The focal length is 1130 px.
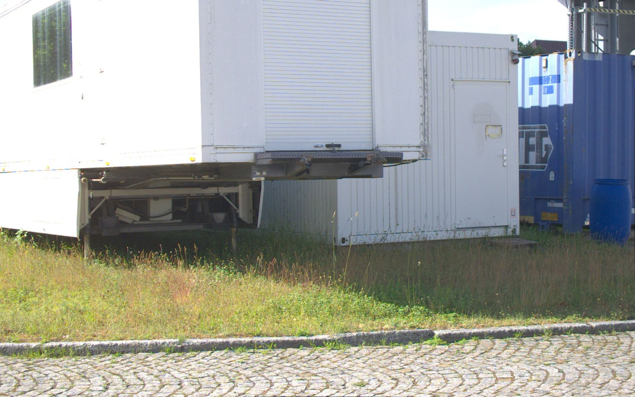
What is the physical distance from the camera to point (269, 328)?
31.0 feet

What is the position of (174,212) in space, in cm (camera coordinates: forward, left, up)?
(1476, 184, -23)

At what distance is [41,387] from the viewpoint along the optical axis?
7.84 metres

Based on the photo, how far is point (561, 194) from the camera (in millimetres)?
16974

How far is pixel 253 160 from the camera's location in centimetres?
1040

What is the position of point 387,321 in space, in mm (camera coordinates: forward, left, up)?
(9899, -633, -1101)

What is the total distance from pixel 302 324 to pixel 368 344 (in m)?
0.91

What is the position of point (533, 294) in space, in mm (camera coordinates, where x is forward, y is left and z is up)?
(10892, -2093, -953)

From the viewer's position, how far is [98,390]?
784 cm

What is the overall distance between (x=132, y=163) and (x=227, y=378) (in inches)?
179

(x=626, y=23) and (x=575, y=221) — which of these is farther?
(x=626, y=23)

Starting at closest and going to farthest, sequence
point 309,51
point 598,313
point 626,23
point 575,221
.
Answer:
1. point 598,313
2. point 309,51
3. point 575,221
4. point 626,23

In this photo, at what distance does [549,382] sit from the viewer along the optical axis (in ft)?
25.1

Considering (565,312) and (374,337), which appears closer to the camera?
(374,337)

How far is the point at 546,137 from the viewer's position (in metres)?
17.2

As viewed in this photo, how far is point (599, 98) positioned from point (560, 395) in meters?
10.1

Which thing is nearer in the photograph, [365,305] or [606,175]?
[365,305]

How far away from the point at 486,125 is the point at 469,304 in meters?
5.87

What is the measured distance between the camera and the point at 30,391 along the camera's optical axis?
7651 mm

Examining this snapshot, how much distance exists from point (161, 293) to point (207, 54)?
2.27m

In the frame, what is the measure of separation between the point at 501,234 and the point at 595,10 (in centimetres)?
1037

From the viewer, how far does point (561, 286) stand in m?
11.0

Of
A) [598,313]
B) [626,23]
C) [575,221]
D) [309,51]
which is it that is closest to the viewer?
[598,313]
